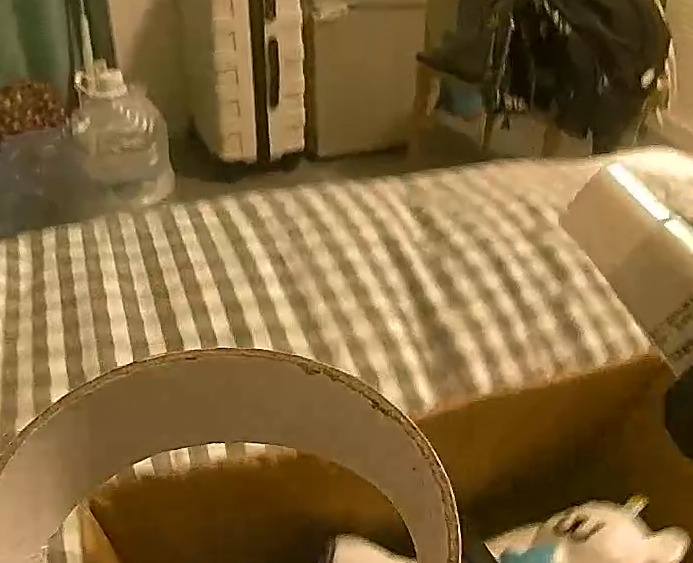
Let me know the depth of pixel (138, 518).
In this image, the depth of pixel (138, 518) is roughly 161 millimeters.

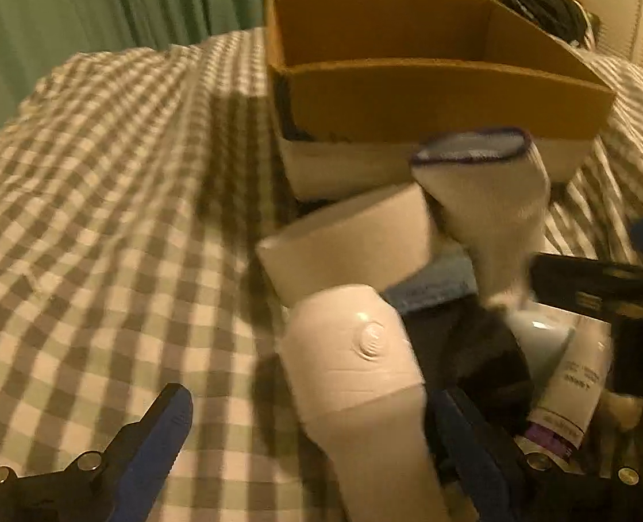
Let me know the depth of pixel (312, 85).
In this image, the depth of pixel (312, 85) is roughly 146 millimeters.

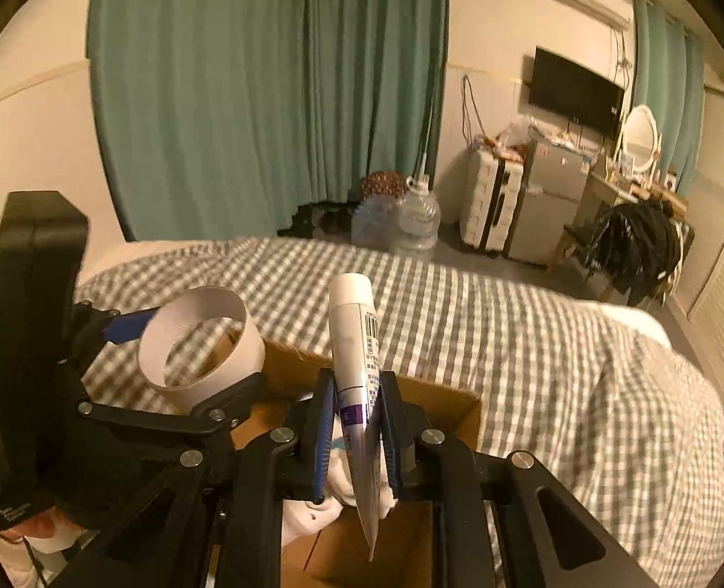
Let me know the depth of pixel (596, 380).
In this image, the depth of pixel (596, 380) is roughly 280 millimeters.

